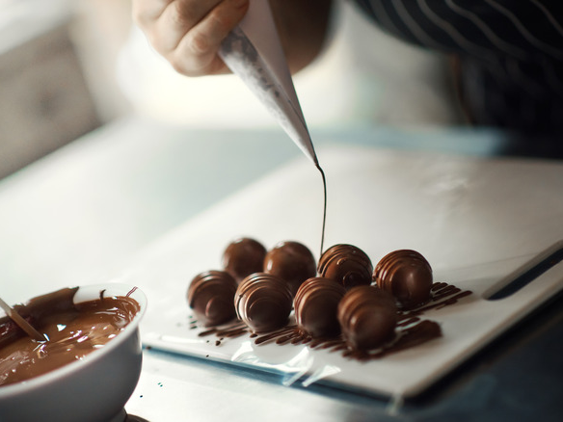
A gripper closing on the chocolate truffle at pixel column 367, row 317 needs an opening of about 3 centimetres.
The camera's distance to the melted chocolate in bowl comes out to 47 centimetres.
